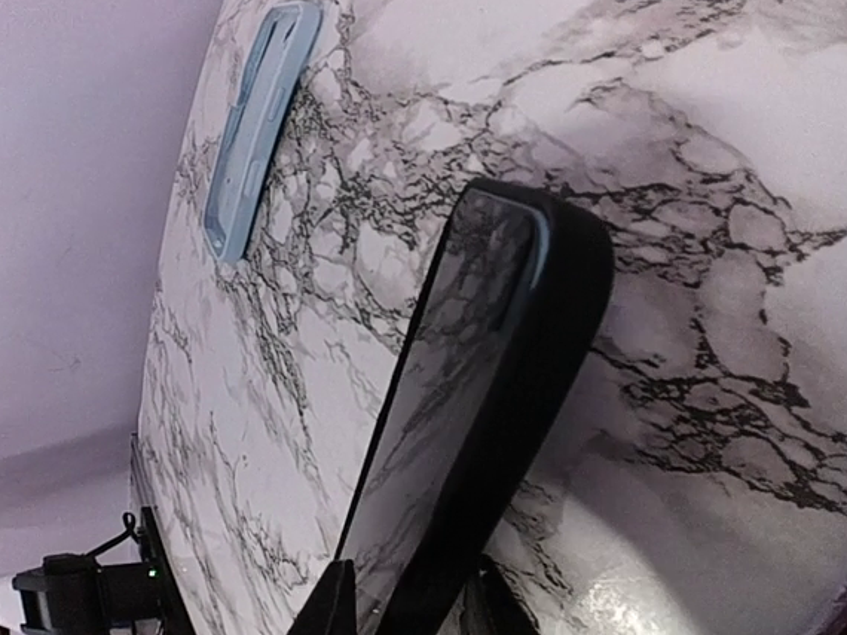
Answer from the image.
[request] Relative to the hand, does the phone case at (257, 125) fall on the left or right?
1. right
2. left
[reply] 2. left
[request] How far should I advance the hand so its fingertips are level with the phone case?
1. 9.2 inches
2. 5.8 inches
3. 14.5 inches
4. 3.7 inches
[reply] 1. 9.2 inches
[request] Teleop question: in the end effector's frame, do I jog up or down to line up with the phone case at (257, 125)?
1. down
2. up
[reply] 2. up
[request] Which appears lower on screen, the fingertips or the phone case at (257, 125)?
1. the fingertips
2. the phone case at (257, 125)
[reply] 1. the fingertips
